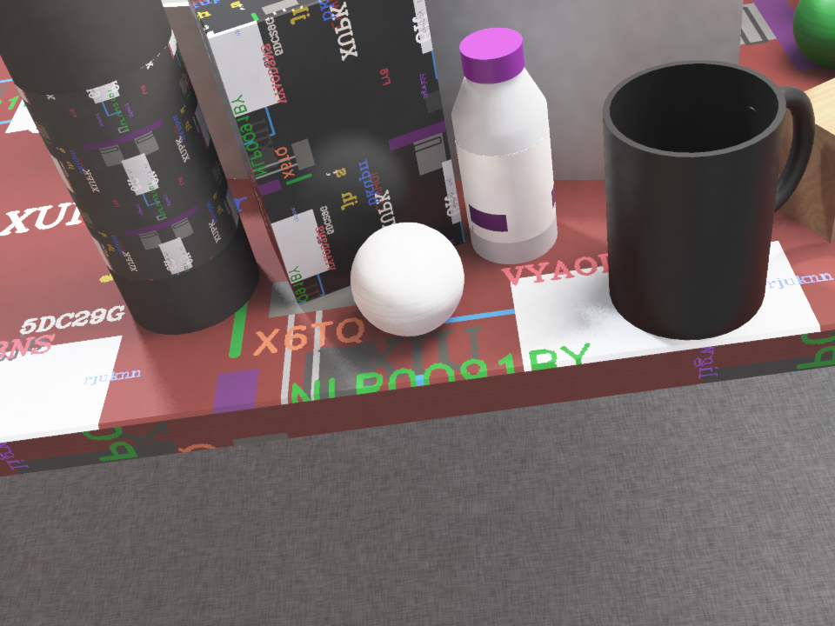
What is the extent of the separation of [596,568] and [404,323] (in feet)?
3.13

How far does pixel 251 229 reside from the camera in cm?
58.2

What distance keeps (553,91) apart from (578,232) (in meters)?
0.08

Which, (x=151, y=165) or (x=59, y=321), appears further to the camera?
(x=59, y=321)

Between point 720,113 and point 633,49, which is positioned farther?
point 633,49

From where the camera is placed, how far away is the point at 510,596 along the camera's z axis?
1.31 meters

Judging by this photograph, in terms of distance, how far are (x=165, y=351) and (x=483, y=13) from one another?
0.806 feet

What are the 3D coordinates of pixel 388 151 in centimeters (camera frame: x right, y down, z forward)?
(-1.5, -8.1, 48.4)

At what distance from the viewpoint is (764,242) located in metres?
0.44

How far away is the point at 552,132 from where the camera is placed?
1.793 ft

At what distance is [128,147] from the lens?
444mm

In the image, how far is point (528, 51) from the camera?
1.688 feet

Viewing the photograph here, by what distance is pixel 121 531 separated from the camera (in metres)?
1.50

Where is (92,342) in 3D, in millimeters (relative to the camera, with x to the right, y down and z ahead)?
(-179, 17, 530)

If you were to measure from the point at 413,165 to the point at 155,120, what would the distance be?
5.12 inches

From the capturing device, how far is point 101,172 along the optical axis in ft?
1.48

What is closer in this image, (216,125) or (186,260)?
(186,260)

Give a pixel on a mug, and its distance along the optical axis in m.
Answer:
(698,202), 0.404 m
